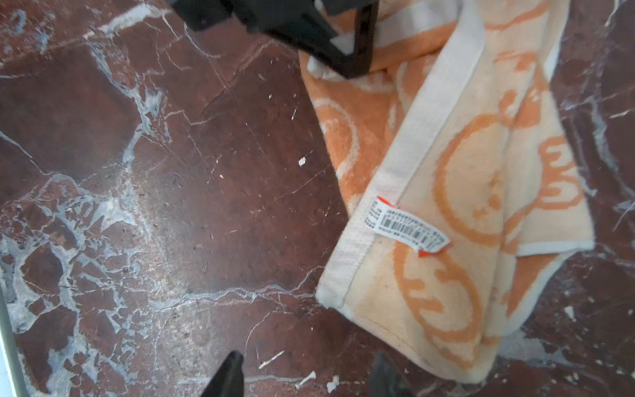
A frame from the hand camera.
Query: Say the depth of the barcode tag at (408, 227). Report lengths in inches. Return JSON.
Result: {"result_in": 5.1}
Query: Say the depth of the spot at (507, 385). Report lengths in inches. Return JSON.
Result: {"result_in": 6.7}
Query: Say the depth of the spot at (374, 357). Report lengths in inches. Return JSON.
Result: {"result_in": 6.5}
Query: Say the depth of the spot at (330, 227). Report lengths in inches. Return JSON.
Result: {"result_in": 6.9}
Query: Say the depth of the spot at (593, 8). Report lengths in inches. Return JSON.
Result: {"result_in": 8.4}
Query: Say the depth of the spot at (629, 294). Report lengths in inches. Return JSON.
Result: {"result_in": 7.2}
